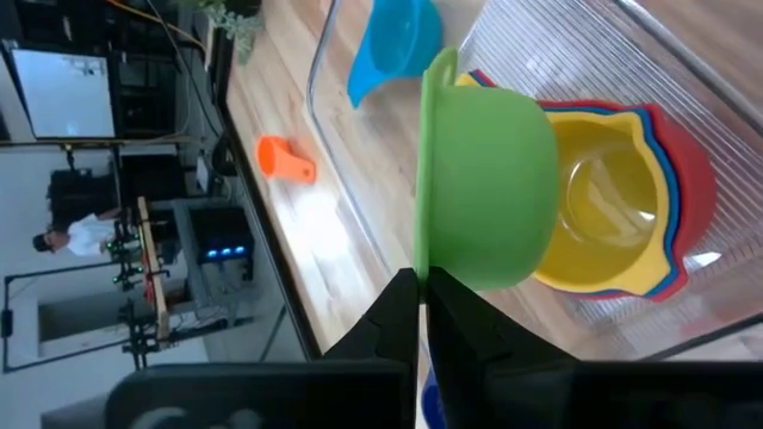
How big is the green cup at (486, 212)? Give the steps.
True size ≈ 6.0 cm
Endpoints: (482, 289), (493, 88)
Apparent size = sqrt((493 - 482)^2 + (289 - 88)^2) = 201 px
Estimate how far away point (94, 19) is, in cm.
370.9
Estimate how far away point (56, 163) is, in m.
3.893
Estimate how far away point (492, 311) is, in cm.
7.6
